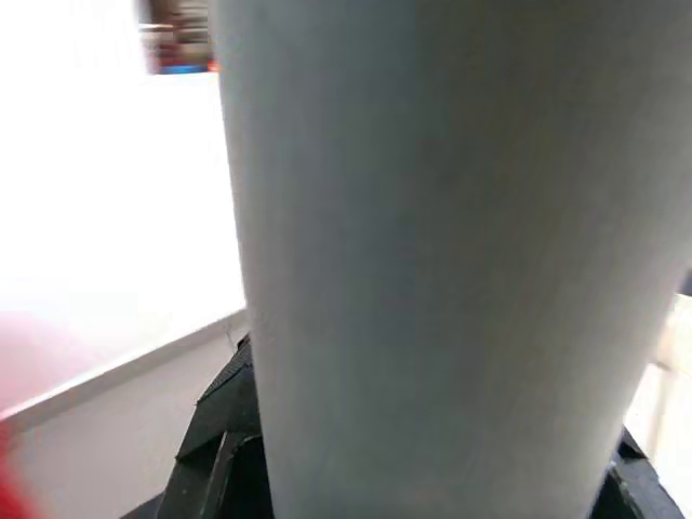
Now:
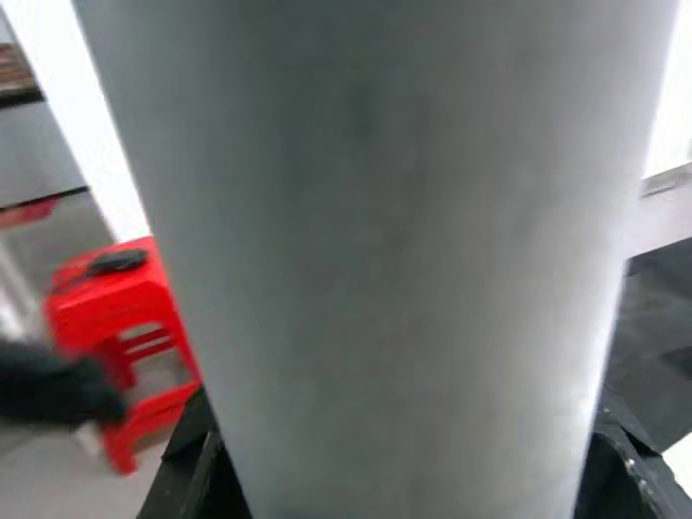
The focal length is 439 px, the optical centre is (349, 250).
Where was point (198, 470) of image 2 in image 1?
on the gripper
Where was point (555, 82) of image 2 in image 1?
out of view
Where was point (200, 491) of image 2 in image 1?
on the gripper
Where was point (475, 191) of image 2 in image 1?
out of view
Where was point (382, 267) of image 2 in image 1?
out of view
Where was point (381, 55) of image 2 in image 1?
out of view
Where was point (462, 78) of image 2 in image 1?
out of view
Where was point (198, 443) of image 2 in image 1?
on the gripper
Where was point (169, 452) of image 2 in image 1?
on the gripper
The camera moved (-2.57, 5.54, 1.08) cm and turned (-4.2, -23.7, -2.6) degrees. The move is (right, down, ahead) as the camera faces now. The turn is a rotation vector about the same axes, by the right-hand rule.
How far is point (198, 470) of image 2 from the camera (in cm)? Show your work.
Match in image 1: it moves with the camera, so can't triangulate
Depth by eye ≈ 6.0 cm
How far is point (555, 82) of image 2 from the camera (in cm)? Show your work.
Match in image 1: out of view, so can't triangulate
Depth by eye ≈ 3.9 cm
